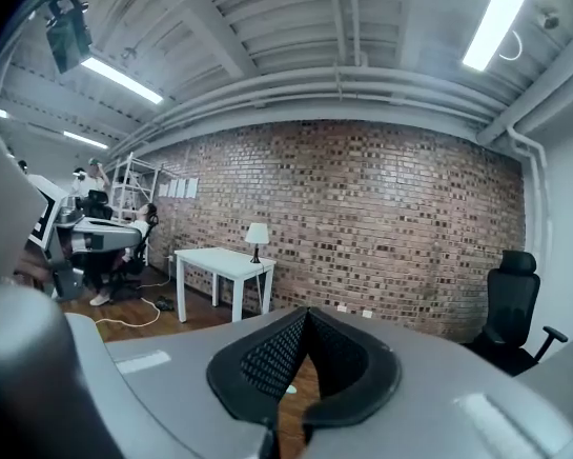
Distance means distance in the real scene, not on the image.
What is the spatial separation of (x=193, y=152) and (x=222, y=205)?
118.1 centimetres

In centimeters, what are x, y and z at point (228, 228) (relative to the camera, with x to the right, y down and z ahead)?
(-69.8, -0.7, 188.7)

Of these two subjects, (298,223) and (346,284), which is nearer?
(346,284)

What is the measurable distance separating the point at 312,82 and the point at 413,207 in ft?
5.559

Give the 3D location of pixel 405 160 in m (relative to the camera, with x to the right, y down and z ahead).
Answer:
(1.142, -0.688, 1.216)

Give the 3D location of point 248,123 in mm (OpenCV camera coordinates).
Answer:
(-530, -1383, 1868)

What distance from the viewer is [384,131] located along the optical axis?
129.4 centimetres

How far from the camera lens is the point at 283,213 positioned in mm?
1642

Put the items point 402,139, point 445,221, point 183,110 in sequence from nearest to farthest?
1. point 445,221
2. point 402,139
3. point 183,110

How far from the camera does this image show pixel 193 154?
2235mm

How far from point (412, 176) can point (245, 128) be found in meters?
2.064

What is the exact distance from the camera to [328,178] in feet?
4.882

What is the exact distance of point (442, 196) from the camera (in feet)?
3.518

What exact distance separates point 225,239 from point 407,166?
7.052 feet

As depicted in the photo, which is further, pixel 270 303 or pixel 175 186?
pixel 175 186

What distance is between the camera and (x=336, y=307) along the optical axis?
1.402m

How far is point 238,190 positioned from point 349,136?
54.78 inches

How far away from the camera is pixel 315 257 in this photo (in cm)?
150.2

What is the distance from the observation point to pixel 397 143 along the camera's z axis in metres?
1.242

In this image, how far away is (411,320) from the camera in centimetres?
112.6

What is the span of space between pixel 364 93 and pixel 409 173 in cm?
96.9

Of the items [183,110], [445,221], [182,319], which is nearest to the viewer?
[445,221]

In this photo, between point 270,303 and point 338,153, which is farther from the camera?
point 270,303
